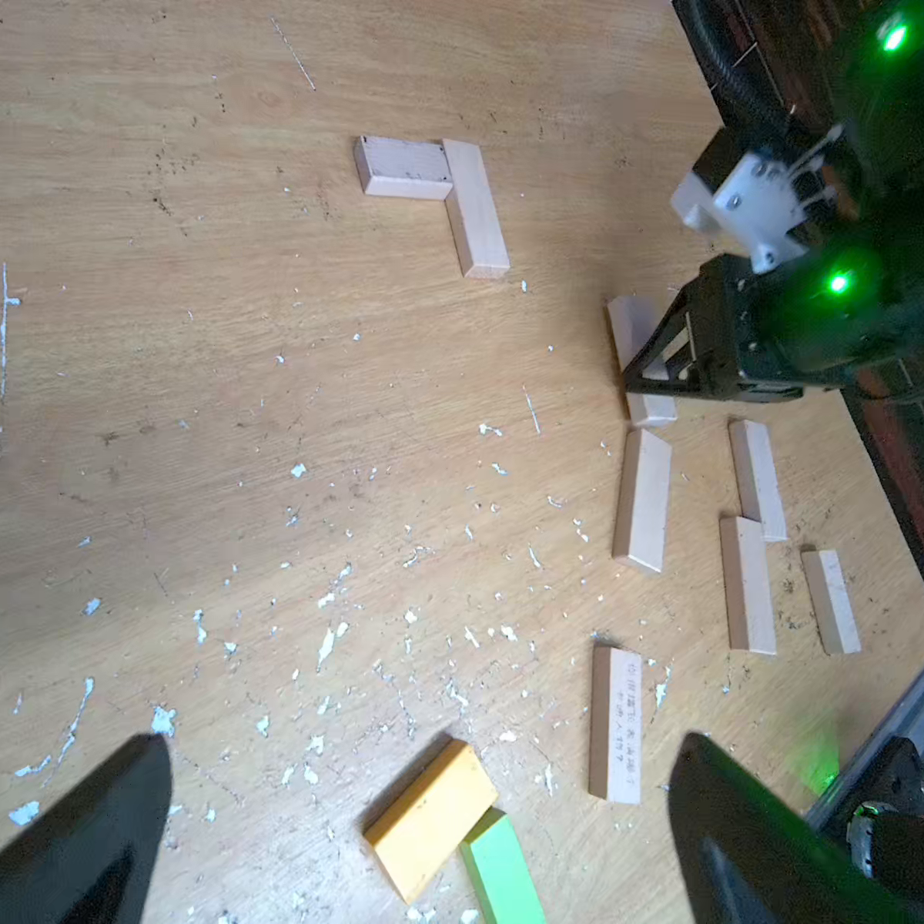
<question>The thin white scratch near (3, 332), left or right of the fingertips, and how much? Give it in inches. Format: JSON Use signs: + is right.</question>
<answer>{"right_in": -7}</answer>
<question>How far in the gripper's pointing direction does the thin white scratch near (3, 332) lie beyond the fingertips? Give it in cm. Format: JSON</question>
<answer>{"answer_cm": 16}</answer>
